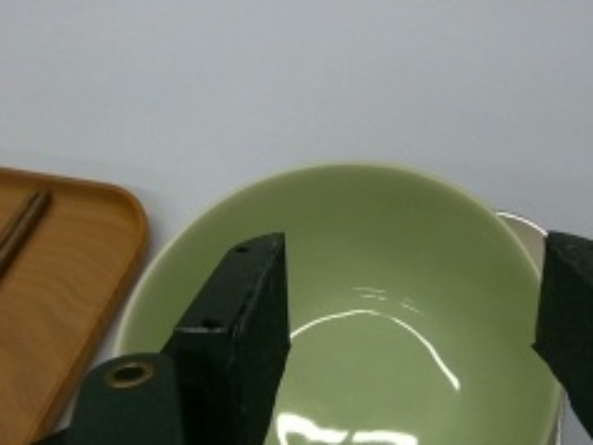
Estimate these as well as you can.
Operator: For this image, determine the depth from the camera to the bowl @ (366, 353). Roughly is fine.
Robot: It's about 8 inches away.
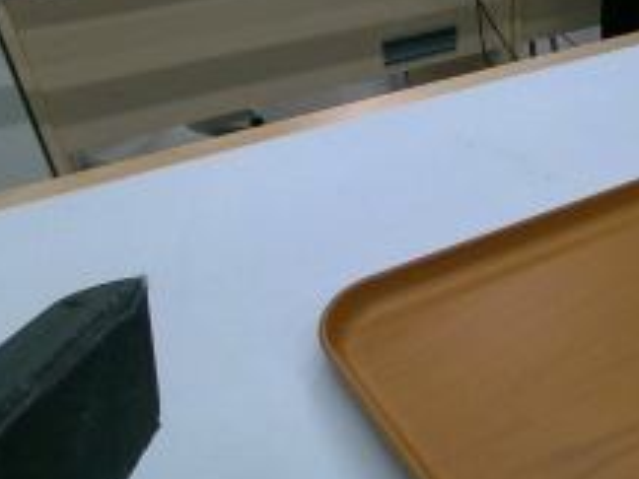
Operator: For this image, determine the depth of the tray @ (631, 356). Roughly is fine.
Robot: It's about 8 inches away.
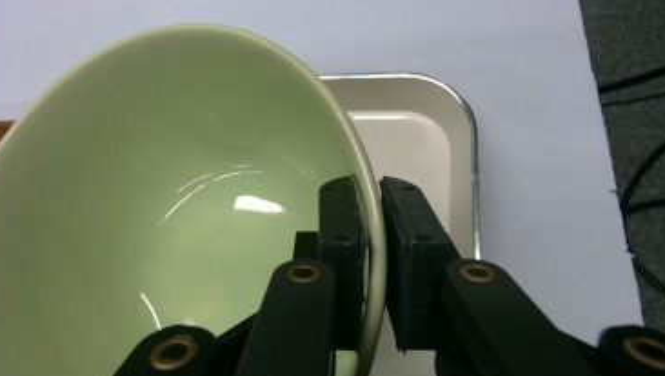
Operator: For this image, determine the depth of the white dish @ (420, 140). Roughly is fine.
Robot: It's about 7 inches away.
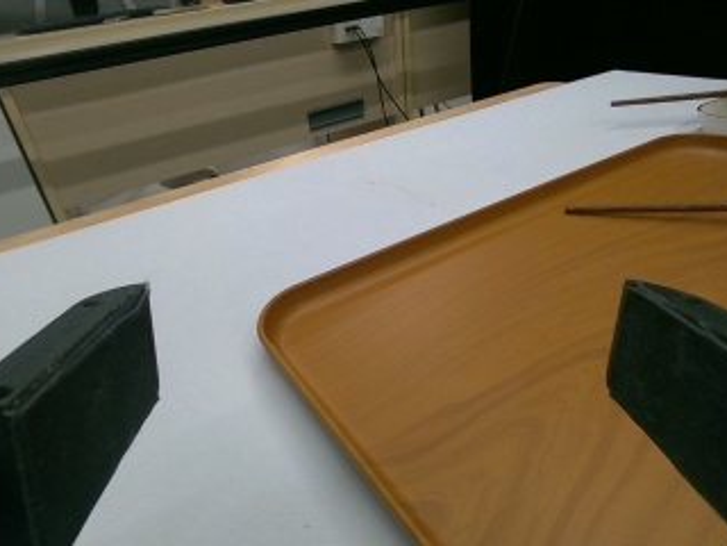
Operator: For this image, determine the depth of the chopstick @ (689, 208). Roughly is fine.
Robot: It's about 12 inches away.
